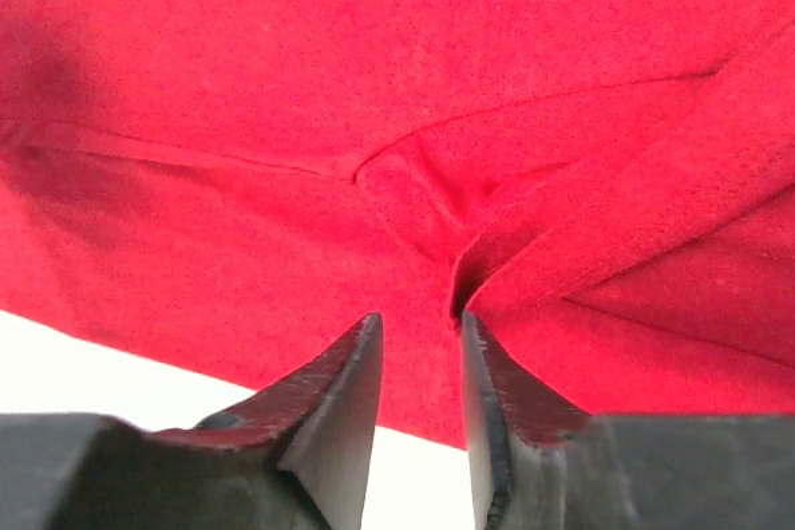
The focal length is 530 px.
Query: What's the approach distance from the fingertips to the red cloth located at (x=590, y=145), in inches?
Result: About 2.7 inches, forward only.
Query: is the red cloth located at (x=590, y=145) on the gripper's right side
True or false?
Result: True.
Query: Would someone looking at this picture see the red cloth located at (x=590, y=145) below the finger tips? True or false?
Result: False.
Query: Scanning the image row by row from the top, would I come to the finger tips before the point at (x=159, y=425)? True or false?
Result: True.
